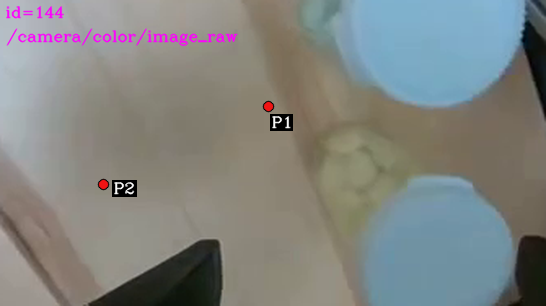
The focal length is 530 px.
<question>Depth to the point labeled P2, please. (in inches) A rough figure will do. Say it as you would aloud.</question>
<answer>Five inches.</answer>
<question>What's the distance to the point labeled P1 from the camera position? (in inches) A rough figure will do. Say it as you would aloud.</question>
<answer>Five inches.</answer>
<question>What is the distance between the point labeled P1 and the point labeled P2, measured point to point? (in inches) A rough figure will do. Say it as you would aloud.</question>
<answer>Two inches.</answer>
